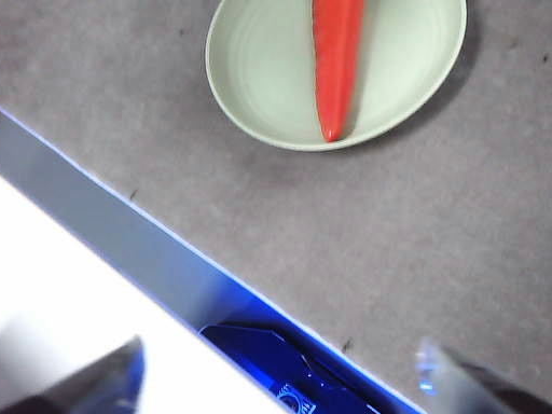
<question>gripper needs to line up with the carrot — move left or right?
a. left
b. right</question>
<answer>b. right</answer>
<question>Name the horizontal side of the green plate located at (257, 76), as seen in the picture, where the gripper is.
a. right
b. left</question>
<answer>a. right</answer>
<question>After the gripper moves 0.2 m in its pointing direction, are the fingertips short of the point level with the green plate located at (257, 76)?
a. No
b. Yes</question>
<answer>b. Yes</answer>
